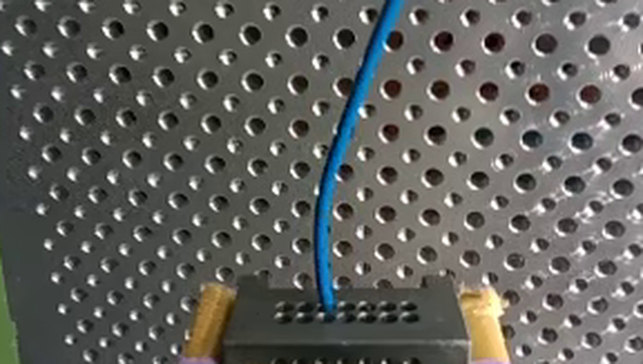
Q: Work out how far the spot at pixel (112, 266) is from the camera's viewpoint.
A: roughly 34.5 cm
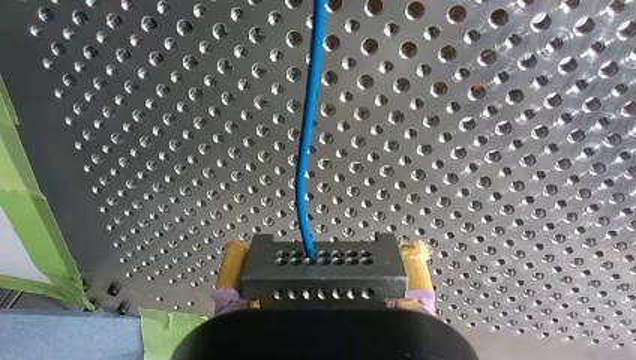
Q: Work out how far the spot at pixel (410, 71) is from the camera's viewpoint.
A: roughly 24.2 cm
